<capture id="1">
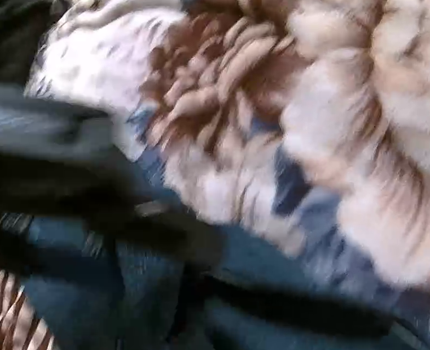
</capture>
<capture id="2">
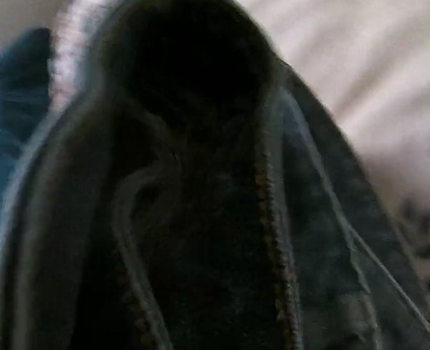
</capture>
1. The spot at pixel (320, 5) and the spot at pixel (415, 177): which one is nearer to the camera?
The spot at pixel (415, 177).
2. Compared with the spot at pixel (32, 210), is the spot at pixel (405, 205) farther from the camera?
Yep.
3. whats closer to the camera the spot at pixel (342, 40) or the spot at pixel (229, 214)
The spot at pixel (229, 214).
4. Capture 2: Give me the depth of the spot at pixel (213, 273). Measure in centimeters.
8 cm.
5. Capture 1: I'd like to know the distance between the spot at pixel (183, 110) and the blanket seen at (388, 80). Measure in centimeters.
15 cm.
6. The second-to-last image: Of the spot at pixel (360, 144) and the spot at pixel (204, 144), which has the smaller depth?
The spot at pixel (360, 144).
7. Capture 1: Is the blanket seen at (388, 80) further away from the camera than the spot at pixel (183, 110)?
Nope.
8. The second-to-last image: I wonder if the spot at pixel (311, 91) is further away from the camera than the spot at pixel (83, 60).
Nope.
